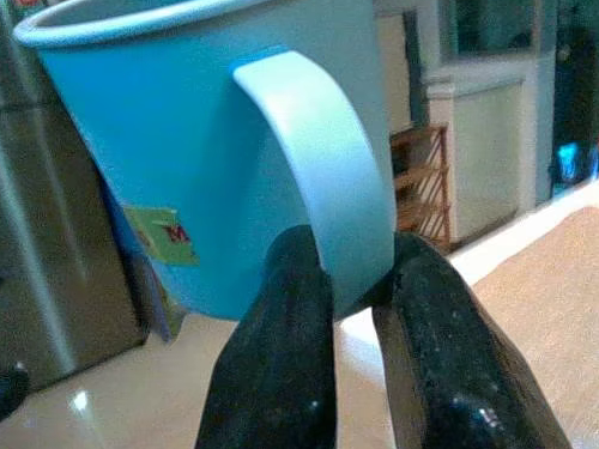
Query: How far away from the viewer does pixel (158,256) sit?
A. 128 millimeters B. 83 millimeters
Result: A. 128 millimeters
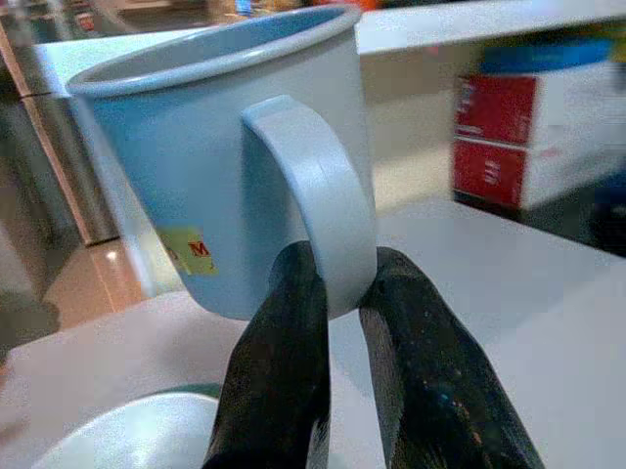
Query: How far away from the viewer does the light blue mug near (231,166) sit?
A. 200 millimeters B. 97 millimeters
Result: B. 97 millimeters
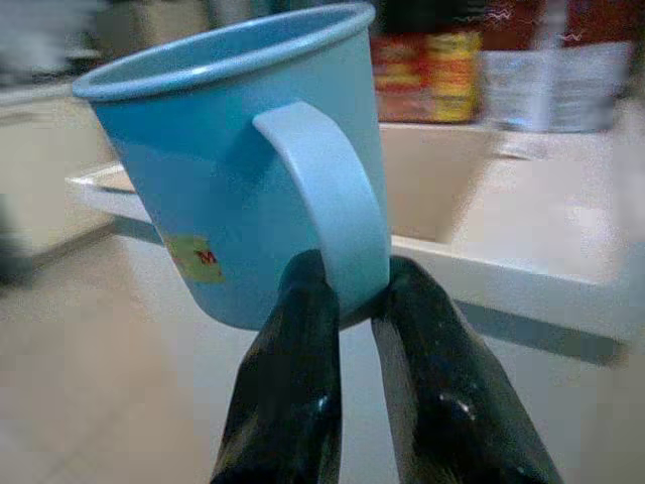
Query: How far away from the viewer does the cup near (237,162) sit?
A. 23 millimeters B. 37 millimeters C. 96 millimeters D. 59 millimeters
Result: C. 96 millimeters
